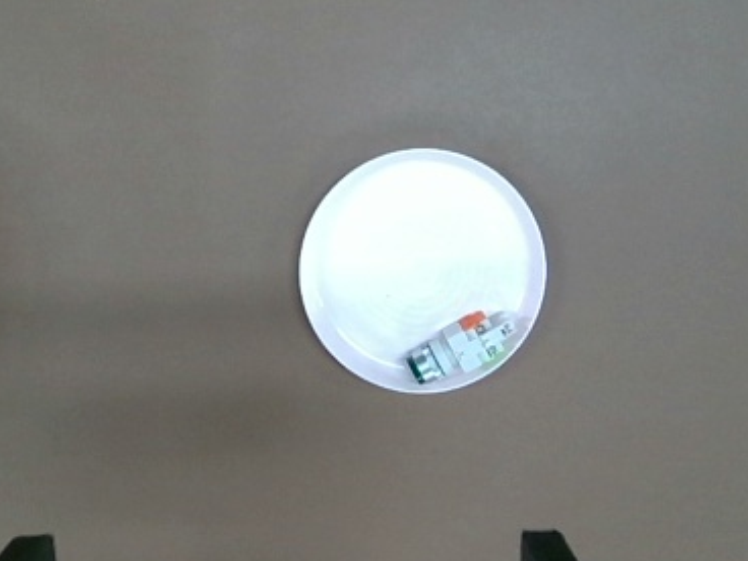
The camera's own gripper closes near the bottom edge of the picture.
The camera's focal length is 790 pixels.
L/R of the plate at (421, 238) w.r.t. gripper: right
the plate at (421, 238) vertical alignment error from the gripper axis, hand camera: 2.6 centimetres up
